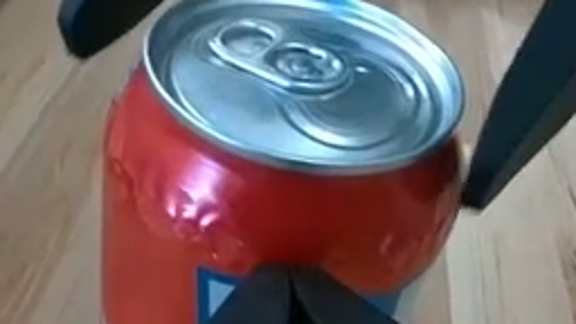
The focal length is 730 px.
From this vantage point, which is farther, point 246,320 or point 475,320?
point 475,320

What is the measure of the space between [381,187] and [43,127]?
207 millimetres

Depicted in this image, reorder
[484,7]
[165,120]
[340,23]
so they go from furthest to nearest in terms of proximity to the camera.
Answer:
[484,7]
[340,23]
[165,120]

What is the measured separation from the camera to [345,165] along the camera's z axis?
10.7 cm

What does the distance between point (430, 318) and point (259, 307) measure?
170 millimetres

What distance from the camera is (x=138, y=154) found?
0.373ft

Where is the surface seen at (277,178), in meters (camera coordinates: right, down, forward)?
(-0.002, 0.002, 0.105)

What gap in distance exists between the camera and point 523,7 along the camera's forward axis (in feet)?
1.467

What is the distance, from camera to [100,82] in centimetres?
31.2

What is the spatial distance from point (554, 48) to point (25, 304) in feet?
0.552

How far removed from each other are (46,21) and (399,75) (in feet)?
0.854

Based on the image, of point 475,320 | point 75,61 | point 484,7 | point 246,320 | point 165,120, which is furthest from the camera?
point 484,7

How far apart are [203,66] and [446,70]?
0.042 meters

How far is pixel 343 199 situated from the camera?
0.107 metres

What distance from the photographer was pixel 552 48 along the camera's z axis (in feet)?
0.403

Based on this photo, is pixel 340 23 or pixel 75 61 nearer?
pixel 340 23

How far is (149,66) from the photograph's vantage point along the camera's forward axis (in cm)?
11.6

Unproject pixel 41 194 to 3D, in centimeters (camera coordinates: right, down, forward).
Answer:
(-8.8, 1.2, 25.4)

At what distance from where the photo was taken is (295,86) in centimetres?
12.0

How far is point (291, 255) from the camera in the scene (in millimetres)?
108

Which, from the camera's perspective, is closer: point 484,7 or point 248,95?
point 248,95

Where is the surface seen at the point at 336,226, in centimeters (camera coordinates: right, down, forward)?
(0.7, 0.9, 10.8)
